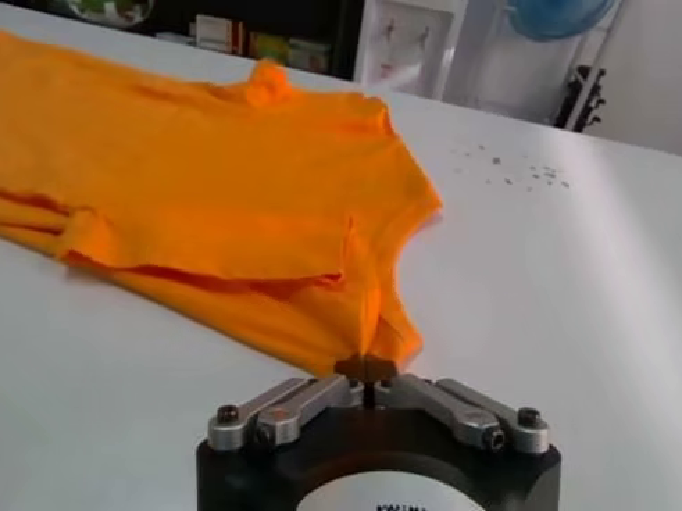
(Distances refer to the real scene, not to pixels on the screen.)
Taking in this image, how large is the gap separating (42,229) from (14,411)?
138 millimetres

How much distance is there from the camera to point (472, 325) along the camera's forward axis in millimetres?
277

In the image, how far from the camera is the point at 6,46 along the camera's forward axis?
0.514 metres

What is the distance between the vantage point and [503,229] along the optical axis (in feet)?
1.220

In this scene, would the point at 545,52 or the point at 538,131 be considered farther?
the point at 545,52

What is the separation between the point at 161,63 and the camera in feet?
1.836

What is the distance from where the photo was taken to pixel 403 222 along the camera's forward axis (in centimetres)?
34.7

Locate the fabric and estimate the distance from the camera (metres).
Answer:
(371, 313), 0.267 metres

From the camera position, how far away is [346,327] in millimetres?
256

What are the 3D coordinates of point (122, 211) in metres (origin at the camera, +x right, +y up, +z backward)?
(-0.149, 0.030, -0.313)

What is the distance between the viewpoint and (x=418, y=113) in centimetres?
55.2

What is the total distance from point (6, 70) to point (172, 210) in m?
0.315

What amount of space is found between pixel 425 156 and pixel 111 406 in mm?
358

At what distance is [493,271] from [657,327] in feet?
0.364

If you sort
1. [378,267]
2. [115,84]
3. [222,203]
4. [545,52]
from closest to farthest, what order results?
[378,267] < [222,203] < [115,84] < [545,52]

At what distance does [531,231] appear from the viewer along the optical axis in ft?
1.236

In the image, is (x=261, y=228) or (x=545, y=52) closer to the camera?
(x=261, y=228)

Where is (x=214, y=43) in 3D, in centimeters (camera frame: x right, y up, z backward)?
(-48.5, 81.2, -176.5)
